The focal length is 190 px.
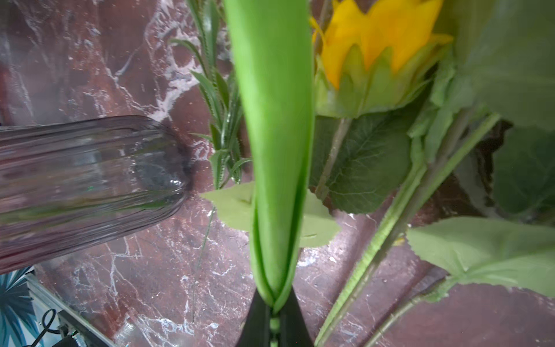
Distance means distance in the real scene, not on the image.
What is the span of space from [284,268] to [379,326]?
13.6 cm

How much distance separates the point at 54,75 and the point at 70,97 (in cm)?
4.4

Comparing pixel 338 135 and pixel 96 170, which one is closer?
pixel 338 135

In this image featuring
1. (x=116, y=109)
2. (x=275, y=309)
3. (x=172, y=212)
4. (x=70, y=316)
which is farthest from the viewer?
(x=70, y=316)

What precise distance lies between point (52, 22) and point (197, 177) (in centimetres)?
29.1

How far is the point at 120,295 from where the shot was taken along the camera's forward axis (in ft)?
1.078

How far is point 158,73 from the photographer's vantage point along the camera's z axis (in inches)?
7.70

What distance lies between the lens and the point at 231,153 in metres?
0.156

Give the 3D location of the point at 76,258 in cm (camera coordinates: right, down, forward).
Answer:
(-38.2, 15.9, 37.9)

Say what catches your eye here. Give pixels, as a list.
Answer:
- green stem [274, 180]

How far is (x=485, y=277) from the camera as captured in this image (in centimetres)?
10.0

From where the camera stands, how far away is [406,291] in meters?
0.138

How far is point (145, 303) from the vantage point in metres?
0.299

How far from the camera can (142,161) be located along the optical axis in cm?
15.8

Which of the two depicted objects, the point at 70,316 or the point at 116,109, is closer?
the point at 116,109

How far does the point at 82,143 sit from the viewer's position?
0.130 m

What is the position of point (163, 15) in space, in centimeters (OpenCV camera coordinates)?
(-10.0, -13.4, 17.9)

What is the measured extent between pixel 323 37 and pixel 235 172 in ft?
0.383
